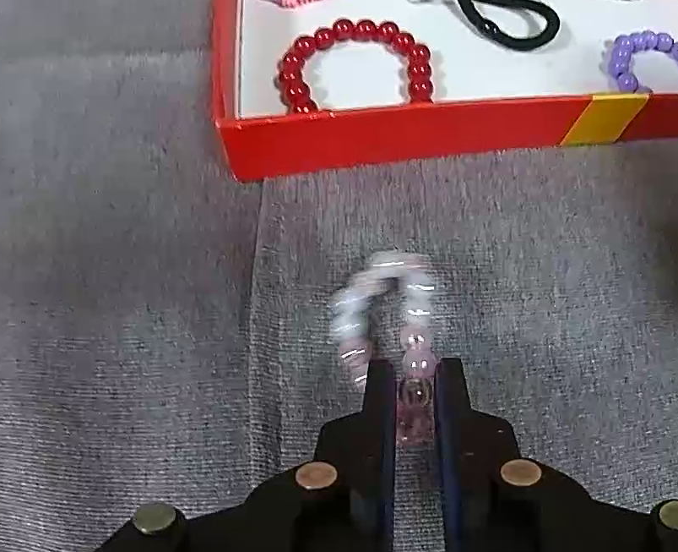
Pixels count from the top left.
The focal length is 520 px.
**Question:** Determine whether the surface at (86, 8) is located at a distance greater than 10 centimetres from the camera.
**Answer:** yes

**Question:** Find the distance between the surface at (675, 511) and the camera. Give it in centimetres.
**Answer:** 6.1 centimetres

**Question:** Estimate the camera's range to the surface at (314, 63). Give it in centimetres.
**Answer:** 19.5 centimetres

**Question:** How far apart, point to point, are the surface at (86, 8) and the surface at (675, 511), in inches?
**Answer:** 11.8 inches

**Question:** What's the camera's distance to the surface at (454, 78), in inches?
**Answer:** 7.5 inches

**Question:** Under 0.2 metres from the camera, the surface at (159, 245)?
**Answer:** yes

